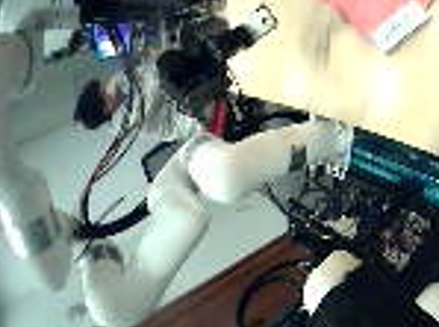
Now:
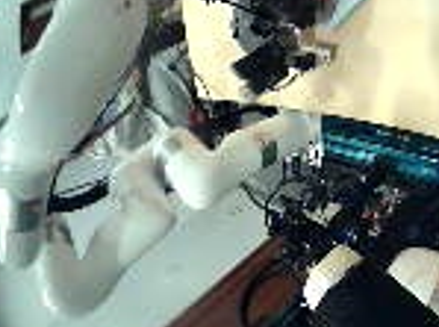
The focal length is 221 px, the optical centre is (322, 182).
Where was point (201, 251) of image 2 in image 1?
[204, 243]
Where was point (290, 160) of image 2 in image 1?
[313, 168]
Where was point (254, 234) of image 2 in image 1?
[259, 233]
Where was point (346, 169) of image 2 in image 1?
[369, 186]
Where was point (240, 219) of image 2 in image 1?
[246, 215]
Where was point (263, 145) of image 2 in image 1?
[293, 150]
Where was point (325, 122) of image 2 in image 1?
[357, 136]
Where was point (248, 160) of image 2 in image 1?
[274, 163]
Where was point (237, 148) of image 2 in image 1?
[264, 149]
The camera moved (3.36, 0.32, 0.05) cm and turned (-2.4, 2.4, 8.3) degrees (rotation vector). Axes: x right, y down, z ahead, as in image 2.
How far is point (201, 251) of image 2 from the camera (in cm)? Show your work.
In image 1: (204, 243)
Lens distortion: too large to triangulate
Depth by eye ~ 167.1 cm
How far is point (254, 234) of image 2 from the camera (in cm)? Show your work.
In image 1: (259, 233)
Lens distortion: small
With the camera's turn undone = (259, 233) rotated by (2.4, -2.4, -8.3) degrees = (257, 233)
Parallax in x = 257 - 254 = 3 px, too small to triangulate
Depth by eye ~ 184.1 cm
